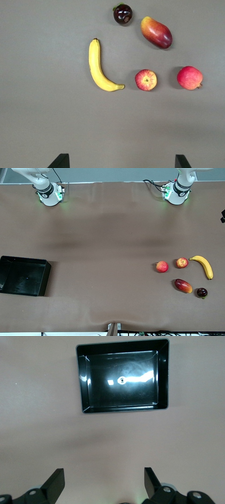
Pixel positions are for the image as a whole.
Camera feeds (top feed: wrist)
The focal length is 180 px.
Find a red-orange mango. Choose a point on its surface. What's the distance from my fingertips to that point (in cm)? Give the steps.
Where the fingertips would meet: pixel (122, 163), depth ≈ 16.4 cm
Red-orange mango: pixel (156, 32), depth ≈ 55.9 cm
Forward = object depth − fingertip depth = 55.9 − 16.4 = 39.5 cm
Right of the fingertips ≈ 8.1 cm
Down from the fingertips ≈ -26.1 cm
Total distance = √(forward² + right² + down²) = √(39.5² + 8.1² + (-26.1)²) = 48.0 cm
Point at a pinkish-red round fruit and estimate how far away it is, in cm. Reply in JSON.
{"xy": [189, 77], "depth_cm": 55.5}
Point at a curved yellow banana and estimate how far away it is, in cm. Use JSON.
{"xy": [100, 69], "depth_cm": 60.5}
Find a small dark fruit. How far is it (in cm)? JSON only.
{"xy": [123, 14], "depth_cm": 56.0}
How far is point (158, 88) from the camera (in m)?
0.635
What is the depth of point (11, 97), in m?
0.656
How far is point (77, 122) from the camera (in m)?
0.664
